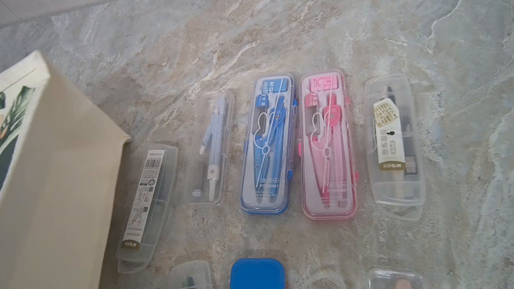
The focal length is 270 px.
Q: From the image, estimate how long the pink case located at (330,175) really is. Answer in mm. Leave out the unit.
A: 153
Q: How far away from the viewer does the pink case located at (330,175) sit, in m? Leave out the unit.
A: 0.263
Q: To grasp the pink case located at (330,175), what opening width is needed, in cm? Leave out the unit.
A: 5.4
